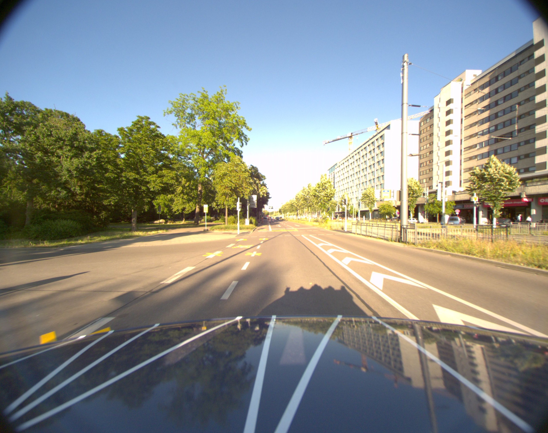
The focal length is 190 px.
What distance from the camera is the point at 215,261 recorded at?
741 centimetres

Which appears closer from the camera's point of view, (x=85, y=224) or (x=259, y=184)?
(x=85, y=224)

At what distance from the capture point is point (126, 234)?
58.4 ft

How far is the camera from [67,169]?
44.6 feet

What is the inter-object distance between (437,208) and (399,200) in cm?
3746

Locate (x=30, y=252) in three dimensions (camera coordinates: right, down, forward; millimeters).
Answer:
(-12827, 1921, 10260)

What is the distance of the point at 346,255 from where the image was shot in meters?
7.96

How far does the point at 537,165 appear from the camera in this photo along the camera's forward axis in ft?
116

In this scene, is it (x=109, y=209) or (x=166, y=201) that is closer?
(x=109, y=209)

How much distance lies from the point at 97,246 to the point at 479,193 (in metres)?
31.2

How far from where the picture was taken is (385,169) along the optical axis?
6590 cm

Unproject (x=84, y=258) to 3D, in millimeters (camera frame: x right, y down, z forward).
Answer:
(-8273, 1821, 8480)

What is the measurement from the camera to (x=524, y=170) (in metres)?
39.1

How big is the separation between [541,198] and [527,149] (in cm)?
1855

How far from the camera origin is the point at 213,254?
8.64 m

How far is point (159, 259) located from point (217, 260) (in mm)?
2615

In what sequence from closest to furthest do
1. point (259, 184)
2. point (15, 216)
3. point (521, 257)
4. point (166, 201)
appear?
point (521, 257)
point (15, 216)
point (259, 184)
point (166, 201)

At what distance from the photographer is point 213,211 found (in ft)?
204

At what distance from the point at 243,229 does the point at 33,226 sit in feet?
54.6

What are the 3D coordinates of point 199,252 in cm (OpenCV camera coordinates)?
(-361, 174, 947)

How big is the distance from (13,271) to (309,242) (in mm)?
12392

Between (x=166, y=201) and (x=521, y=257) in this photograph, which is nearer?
(x=521, y=257)

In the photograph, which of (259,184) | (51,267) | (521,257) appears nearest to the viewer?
(521,257)
